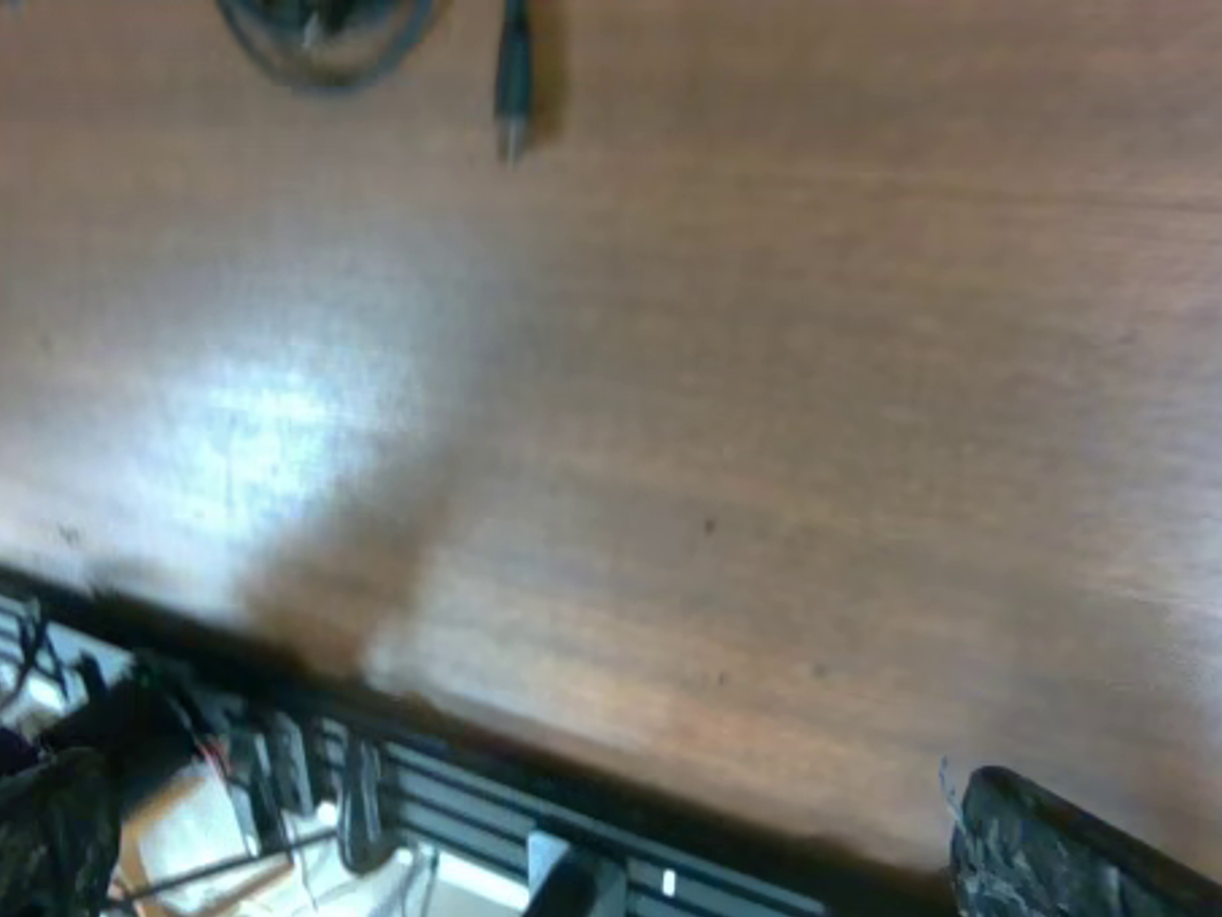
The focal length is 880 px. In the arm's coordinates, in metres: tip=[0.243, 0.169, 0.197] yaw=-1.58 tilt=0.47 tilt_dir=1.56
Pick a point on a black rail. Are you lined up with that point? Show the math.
Black rail: at (495, 783)
Spot straight below the gripper: (856, 345)
Gap right in the picture ≈ -0.123 m
Gap up in the picture ≈ -0.214 m
Picture right, in the arm's axes = (cos(yaw), sin(yaw)) = (cos(-1.58), sin(-1.58)) = (-0.009, -1.000)
Picture up, in the arm's axes = (-sin(yaw), cos(yaw)) = (1.000, -0.009)
Move = gap right · picture right + gap up · picture up = -0.123 · (-0.009, -1.000) + (-0.214) · (1.000, -0.009) = (-0.213, 0.125) m
Goal = tip + move = (0.243, 0.169) + (-0.213, 0.125) = (0.030, 0.294) m
Distance to move = √((-0.213)² + 0.125²) = 0.247 m
Lined up (within 0.02 m)? 0.247 ≥ 0.02, so no
